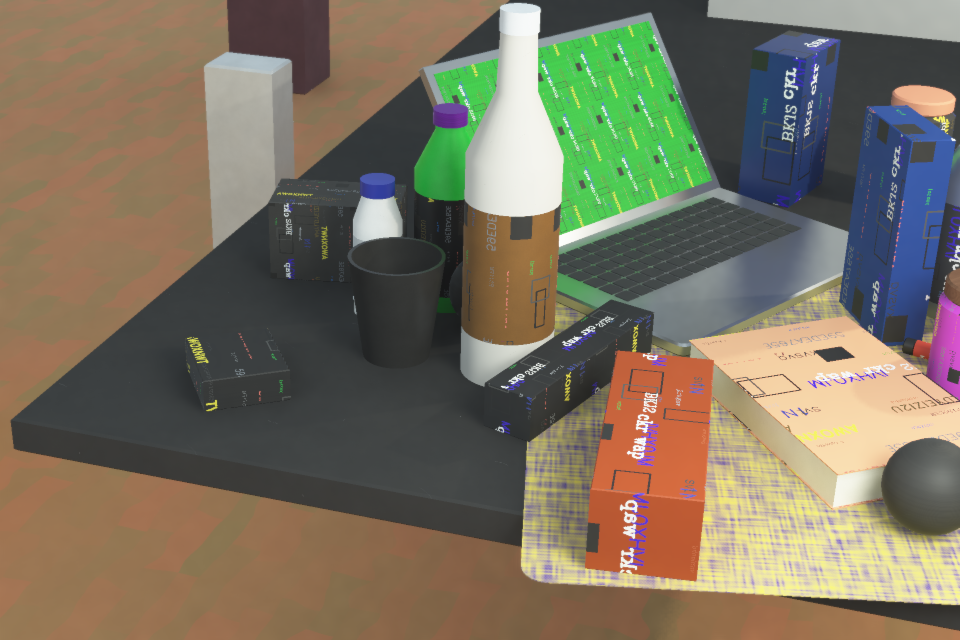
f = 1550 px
[request] What's the range from the camera to the point at (819, 179), in feet? Tell me briefly.
[reply] About 5.5 feet from the camera.
[request] Is the camera closer to the box seen at (895, 222) than to the point at (63, 241)?
[reply] Yes
[request] depth of the cup seen at (396, 298)
I need it in feet. Tell me briefly.
[reply] 4.1 feet, roughly.
[request] What's the camera depth reading for the point at (542, 477), in feet? Tell me briefly.
[reply] About 3.7 feet.
[request] Need the farther of the point at (768, 389) and the point at (191, 33) from the camera. Answer in a sentence.
[reply] The farther one is the point at (191, 33).
